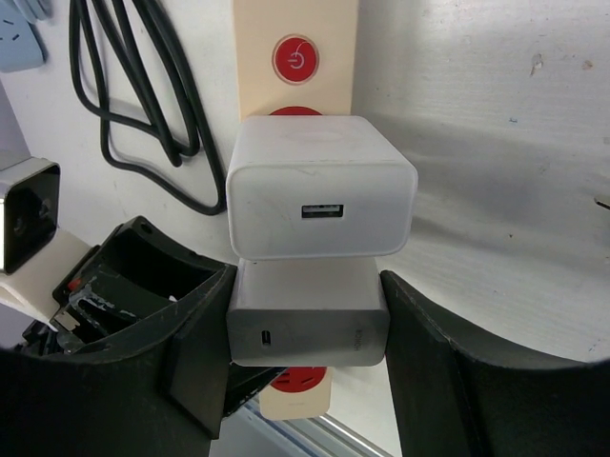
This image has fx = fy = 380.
<question>Please compare the plug at (307,335) and the point at (457,427) and say which is nearer to the camera.</question>
<answer>point at (457,427)</answer>
<question>Is the point at (559,141) nearer the camera than the point at (204,431) is?</question>
<answer>No.</answer>
<question>Measure the straight-line distance from the point at (272,319) to the plug at (307,335). (Unit: mm) A rough figure will do. Digits only.</question>
<answer>13</answer>
<question>Which has the larger distance to the camera, the point at (531,249) or the point at (272,319)?</question>
<answer>point at (531,249)</answer>
<question>which one closer to camera, the point at (196,327) or the point at (325,33)?</question>
<answer>point at (196,327)</answer>
<question>How far is the point at (559,141) from the point at (196,327), in mm? A rough figure will do. Digits only.</question>
<answer>140</answer>
